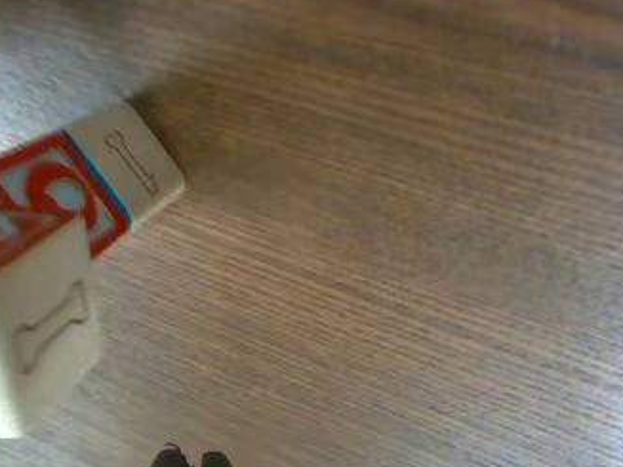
depth from camera for the spot at column 387, row 82
5.9 in
Does the spot at column 427, row 216 fall at a range of less than 8.7 in from the camera? Reply YES or NO.
YES
Report the depth value at the spot at column 44, row 79.
6.7 in
depth from camera for the spot at column 155, row 16
6.1 in
Camera-to-spot at column 153, row 448 range?
8.6 in
